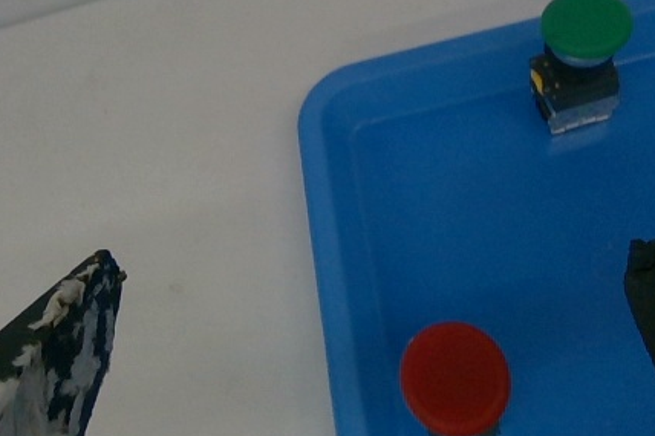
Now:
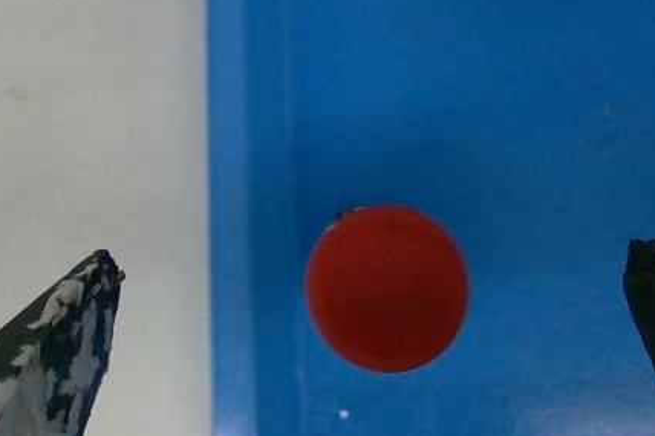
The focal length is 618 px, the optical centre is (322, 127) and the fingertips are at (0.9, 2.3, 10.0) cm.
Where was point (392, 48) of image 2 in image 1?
[444, 220]
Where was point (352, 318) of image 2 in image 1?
[431, 395]
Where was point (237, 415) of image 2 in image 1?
out of view
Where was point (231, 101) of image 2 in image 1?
[333, 272]
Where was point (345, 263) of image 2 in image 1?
[422, 361]
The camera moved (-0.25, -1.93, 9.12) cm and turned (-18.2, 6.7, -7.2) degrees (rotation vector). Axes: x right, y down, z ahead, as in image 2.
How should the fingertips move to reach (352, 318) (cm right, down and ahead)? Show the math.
Match in image 1: (431, 395)
Lens distortion: small
Corrected for the turn = (431, 395) rotated by (18.2, -6.7, 7.2) degrees = (332, 188)
Parallax in y = 188 - 318 = -130 px
Pixels from centre = 188 - 127 = 61 px
Depth = (focal length * move down - pixels from centre * move ahead) / parallax = (618 * (-1.93) - 61 * 9.12) / (-130) = (-1192.74 - 556.32) / (-130) = -1749.06 / (-130) = 13.5 cm
Right of the camera = (x - centre x) * depth / focal length = (352 - 322) * 13.5 / 618 = 0.7 cm
Down from the camera = (y - centre y) * depth / focal length = (318 - 127) * 13.5 / 618 = 4.2 cm
From the fingertips = (right, down, depth) - fingertips = (0.7, 4.2, 13.5) - (0.9, 2.3, 10.0) = (-0.2, 1.9, 3.5) cm
If I closed now, would that point be between the fingertips? no
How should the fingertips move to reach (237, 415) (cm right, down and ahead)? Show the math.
Match in image 1: out of view, so can't triangulate
Depth ≈ 18.1 cm
Right of the camera = (x - centre x) * depth / focal length = (237 - 322) * 18.1 / 618 = -2.5 cm
Down from the camera = (y - centre y) * depth / focal length = (415 - 127) * 18.1 / 618 = 8.4 cm
From the fingertips = (right, down, depth) - fingertips = (-2.5, 8.4, 18.1) - (0.9, 2.3, 10.0) = (-3.4, 6.1, 8.1) cm
If I closed now, would that point be between the fingertips? no
